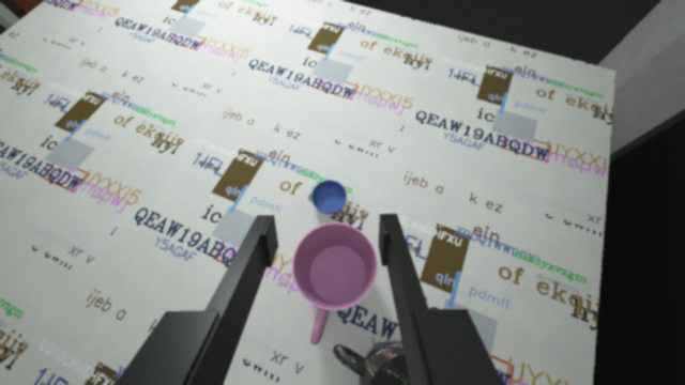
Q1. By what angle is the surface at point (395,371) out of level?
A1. 0 degrees

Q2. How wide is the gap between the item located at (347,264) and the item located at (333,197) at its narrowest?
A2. 4.1 centimetres

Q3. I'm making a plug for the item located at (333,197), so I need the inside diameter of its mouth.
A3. 5.0 centimetres

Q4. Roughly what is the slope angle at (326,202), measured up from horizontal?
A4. 0 degrees

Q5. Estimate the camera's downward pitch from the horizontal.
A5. 67 degrees

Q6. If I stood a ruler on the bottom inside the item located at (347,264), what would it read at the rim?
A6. 8.2 centimetres

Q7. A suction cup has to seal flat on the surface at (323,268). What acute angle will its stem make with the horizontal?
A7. 90 degrees

